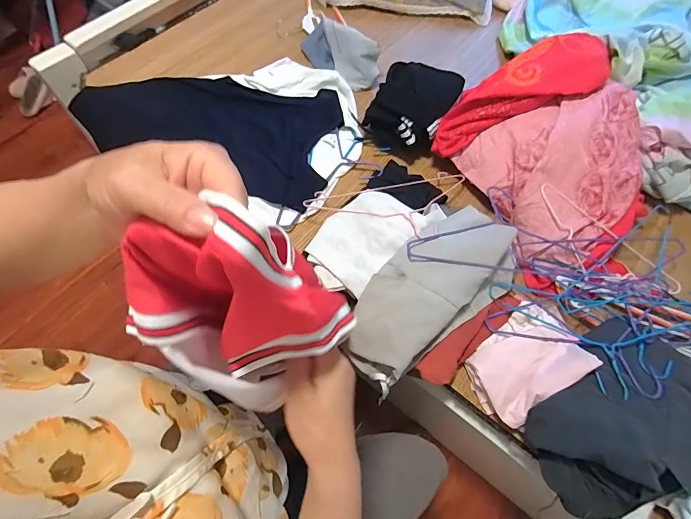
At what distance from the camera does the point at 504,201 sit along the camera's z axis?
0.81 meters

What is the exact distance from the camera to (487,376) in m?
0.64

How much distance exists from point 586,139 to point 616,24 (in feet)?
1.97

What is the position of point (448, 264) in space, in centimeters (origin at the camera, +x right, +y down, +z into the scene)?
(18.0, 0.9, 64.3)

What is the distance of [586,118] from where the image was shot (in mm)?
727

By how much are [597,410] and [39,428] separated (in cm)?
67.0

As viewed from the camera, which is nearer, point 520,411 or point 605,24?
point 520,411

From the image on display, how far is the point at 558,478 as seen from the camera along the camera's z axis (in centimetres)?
55.8

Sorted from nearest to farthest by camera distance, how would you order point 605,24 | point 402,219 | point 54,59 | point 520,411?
point 520,411 → point 402,219 → point 54,59 → point 605,24

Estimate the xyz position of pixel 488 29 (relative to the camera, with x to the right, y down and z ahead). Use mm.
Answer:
(435, -702, 1124)

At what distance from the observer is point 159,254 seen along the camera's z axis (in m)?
0.22

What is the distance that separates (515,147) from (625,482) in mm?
604

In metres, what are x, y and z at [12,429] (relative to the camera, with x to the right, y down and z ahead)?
(-0.203, 0.104, 0.225)

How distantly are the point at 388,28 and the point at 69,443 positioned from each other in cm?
121.1

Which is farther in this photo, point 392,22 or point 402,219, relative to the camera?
point 392,22

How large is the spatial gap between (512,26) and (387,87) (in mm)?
574

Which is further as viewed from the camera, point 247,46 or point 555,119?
point 247,46

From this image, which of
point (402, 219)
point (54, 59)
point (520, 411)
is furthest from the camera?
point (54, 59)

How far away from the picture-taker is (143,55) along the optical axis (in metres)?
0.97

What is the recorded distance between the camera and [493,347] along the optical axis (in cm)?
66.2

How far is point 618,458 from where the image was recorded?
504mm

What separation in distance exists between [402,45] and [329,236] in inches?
27.80

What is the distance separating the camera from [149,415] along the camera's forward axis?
0.30 meters
